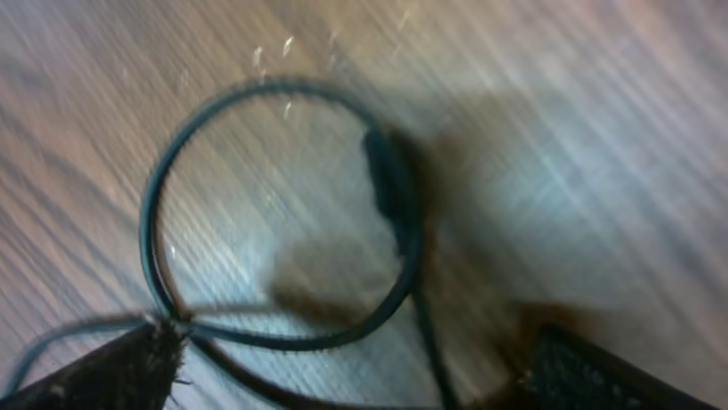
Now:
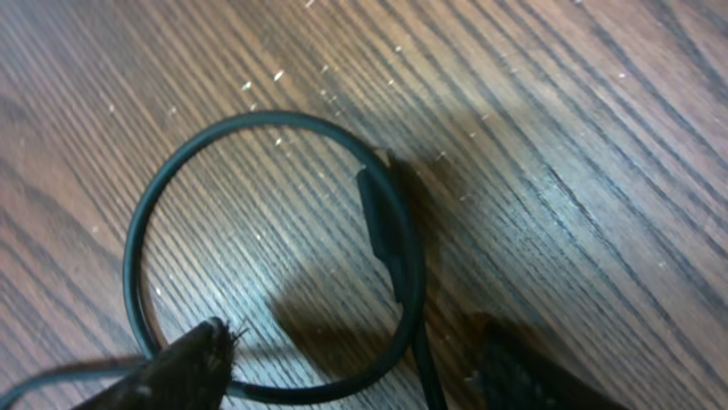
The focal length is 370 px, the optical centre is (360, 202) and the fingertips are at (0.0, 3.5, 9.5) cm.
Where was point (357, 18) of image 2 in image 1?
out of view
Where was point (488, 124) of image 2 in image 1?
[495, 95]
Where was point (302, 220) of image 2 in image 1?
[310, 182]
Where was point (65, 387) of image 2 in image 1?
[85, 338]
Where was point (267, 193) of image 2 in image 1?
[277, 155]
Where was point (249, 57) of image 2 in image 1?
[260, 23]
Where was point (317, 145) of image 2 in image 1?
[327, 109]
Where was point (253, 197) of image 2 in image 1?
[263, 160]
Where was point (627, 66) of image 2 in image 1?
[628, 34]
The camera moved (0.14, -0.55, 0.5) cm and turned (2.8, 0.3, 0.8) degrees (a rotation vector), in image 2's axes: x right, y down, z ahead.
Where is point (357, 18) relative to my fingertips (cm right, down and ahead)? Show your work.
In image 1: out of view, so can't triangulate
Depth ~ 10.5 cm
Right of the camera = (x - centre x) * depth / focal length = (357 - 360) * 10.5 / 370 = -0.1 cm
Down from the camera = (y - centre y) * depth / focal length = (18 - 202) * 10.5 / 370 = -5.2 cm
From the fingertips = (right, down, depth) - fingertips = (-0.1, -5.2, 10.5) - (0.0, 3.5, 9.5) = (-0.1, -8.7, 1.0) cm
Would closing now pinch that exact spot? no
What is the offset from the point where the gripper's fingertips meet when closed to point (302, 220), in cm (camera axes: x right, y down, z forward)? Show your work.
In image 1: (310, 182)
Lens distortion: small
Without the rotation = (310, 182) rotated by (-2.8, -0.3, -0.8) degrees = (308, 201)
Shift in y = 201 - 220 = -19 px
Pixels from centre = 201 - 202 = -1 px
Depth = (focal length * move down - pixels from centre * move ahead) / shift = (370 * (-0.55) - (-1) * 0.5) / (-19) = (-203.5 - (-0.5)) / (-19) = -203 / (-19) = 10.7 cm
Right of the camera = (x - centre x) * depth / focal length = (302 - 360) * 10.7 / 370 = -1.7 cm
Down from the camera = (y - centre y) * depth / focal length = (220 - 202) * 10.7 / 370 = 0.5 cm
From the fingertips = (right, down, depth) - fingertips = (-1.7, 0.5, 10.7) - (0.0, 3.5, 9.5) = (-1.7, -3.0, 1.2) cm
Would closing now pinch that exact spot? no
